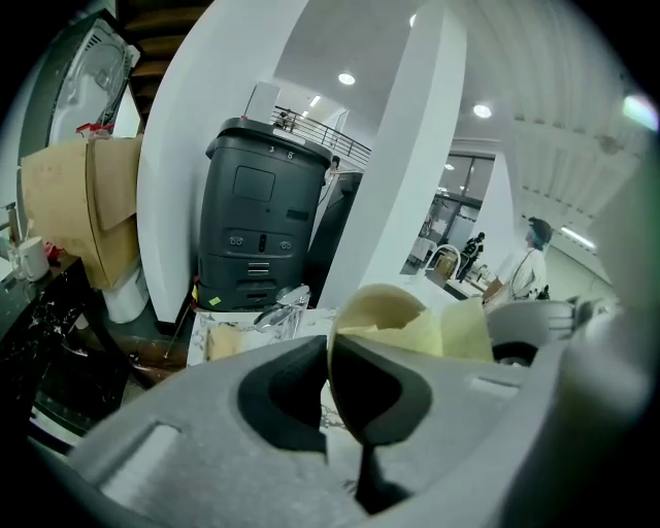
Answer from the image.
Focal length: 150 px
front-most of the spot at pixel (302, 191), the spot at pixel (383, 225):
the spot at pixel (383, 225)
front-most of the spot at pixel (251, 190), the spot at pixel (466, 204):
the spot at pixel (251, 190)
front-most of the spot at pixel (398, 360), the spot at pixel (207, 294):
the spot at pixel (398, 360)
